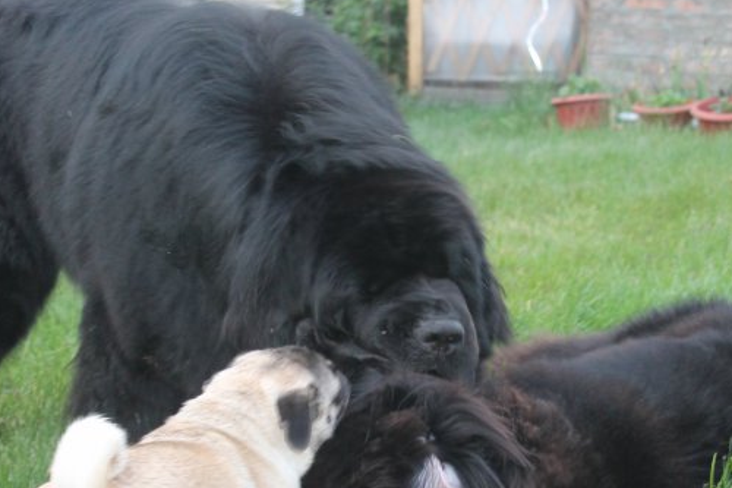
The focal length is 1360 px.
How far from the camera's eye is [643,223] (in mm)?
6339

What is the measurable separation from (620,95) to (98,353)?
8.07 meters

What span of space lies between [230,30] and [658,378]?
1.30 m

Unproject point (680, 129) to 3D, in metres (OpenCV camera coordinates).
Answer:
(2.20, -0.80, 9.51)

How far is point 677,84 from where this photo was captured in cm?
1076

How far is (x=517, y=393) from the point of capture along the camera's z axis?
2936 mm

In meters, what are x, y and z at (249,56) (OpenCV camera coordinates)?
(-0.27, -0.43, 3.15)

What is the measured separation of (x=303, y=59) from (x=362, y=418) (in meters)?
0.89

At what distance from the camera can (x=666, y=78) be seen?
11323 mm

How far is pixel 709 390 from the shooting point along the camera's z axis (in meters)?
3.14

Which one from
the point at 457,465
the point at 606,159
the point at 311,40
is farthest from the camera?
the point at 606,159

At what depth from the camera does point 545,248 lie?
575 centimetres

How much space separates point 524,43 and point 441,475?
393 inches

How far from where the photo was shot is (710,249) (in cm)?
578

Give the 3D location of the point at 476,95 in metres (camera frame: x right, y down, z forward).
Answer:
(0.99, -1.33, 12.29)

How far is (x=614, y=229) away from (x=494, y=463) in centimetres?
372

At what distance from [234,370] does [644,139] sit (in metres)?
6.59

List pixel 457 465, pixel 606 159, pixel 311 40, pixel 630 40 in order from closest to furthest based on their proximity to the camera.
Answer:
1. pixel 457 465
2. pixel 311 40
3. pixel 606 159
4. pixel 630 40

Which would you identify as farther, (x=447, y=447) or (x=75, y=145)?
(x=75, y=145)

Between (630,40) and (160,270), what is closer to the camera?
(160,270)

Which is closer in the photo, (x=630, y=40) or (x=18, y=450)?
(x=18, y=450)

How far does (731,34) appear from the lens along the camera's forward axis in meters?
11.3

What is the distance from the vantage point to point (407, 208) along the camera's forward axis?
268 centimetres
